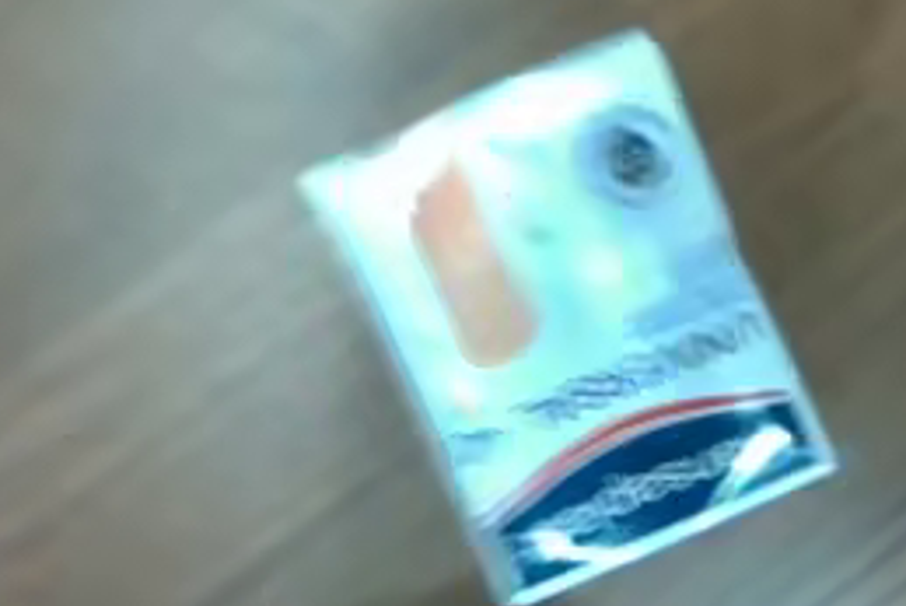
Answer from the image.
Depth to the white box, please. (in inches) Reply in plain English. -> I'd estimate 9.7 inches.
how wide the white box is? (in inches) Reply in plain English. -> That'd be about 3.1 inches.
